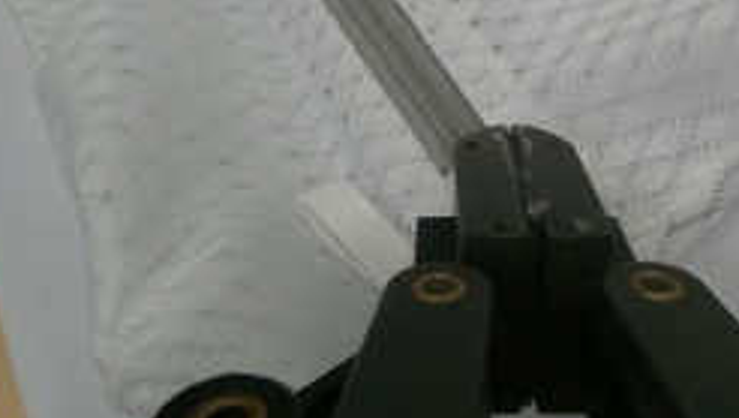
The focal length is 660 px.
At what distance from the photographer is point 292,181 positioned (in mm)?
112

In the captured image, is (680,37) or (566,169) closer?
(566,169)

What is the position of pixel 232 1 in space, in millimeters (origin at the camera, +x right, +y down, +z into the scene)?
(-29, -45, 146)

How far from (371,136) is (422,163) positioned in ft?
0.038

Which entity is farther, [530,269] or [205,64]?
[205,64]

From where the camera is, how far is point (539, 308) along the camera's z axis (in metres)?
0.076

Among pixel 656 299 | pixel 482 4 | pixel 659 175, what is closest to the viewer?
pixel 656 299

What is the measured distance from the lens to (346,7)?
127 mm

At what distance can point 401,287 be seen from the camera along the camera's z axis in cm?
7.0

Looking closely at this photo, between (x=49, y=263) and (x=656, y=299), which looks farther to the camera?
(x=49, y=263)

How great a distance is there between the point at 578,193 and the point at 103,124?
8.6 centimetres

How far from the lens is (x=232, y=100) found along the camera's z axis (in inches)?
4.91

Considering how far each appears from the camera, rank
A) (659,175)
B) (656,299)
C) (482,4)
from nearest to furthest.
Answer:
(656,299) < (659,175) < (482,4)

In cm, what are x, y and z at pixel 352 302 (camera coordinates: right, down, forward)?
(-0.2, 1.4, 9.9)

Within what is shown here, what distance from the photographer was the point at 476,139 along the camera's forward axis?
9.4 cm

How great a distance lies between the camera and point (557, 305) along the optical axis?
2.91 inches

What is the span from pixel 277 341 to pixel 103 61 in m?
0.073

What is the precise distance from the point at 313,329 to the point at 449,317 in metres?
0.038

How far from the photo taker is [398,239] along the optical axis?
3.90 inches

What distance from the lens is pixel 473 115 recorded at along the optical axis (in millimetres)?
102

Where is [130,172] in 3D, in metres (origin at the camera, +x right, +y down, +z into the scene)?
(-0.039, -0.006, 0.116)
